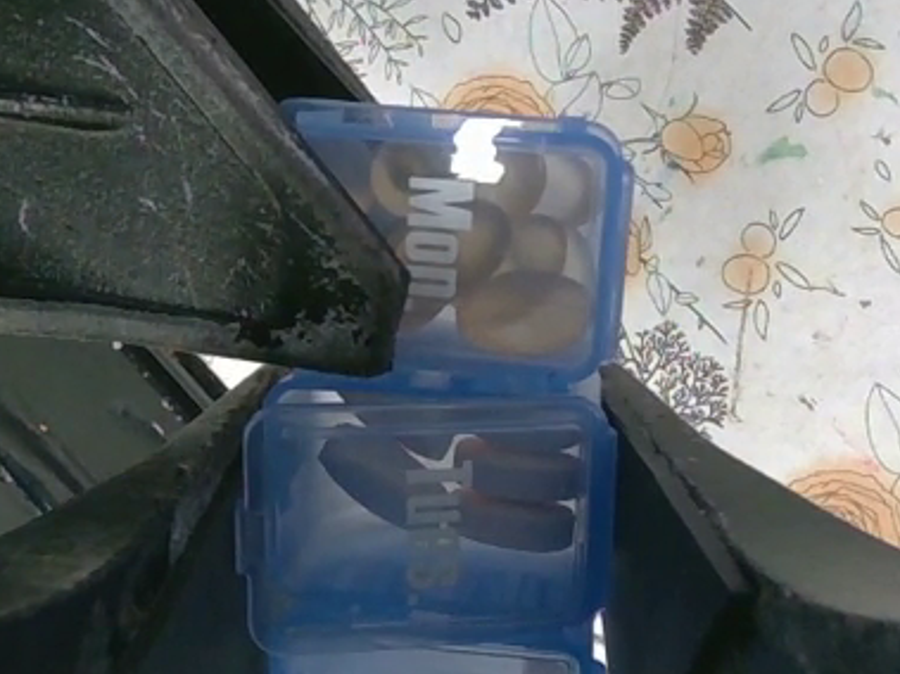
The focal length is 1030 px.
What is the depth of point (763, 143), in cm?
28.1
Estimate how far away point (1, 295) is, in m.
0.109
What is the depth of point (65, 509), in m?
0.093
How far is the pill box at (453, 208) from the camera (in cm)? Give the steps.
Real size ≈ 2.9 cm
Endpoints: (441, 371), (461, 116)
Size in the image = sqrt((461 - 441)^2 + (371 - 116)^2) = 256 px
Distance from the camera = focal length * real size / size in the image = 1030 * 2.9 / 256 = 11.7 cm
